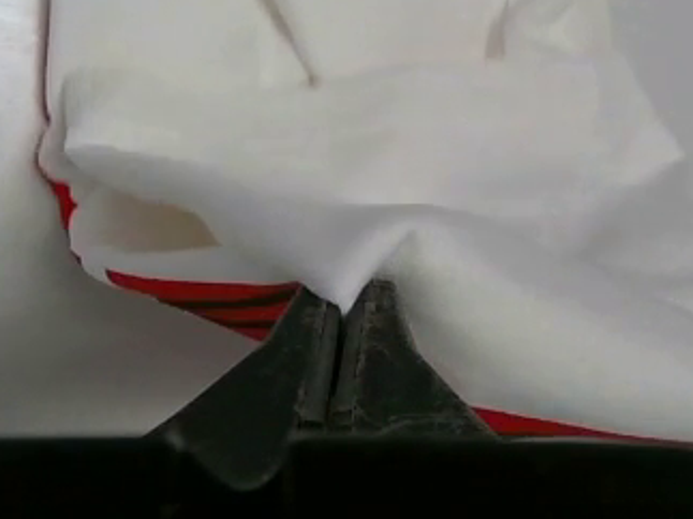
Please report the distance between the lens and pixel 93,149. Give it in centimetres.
The camera is separated from pixel 93,149 by 27 cm.

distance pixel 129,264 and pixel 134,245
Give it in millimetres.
The segment joining pixel 129,264 and pixel 134,245 has a length of 21 mm.

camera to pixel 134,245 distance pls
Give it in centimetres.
In camera coordinates, pixel 134,245 has a depth of 26 cm.

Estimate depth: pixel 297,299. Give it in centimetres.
Measured from the camera, pixel 297,299 is 13 cm away.

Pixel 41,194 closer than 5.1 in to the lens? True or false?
false

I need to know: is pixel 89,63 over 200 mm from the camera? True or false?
true

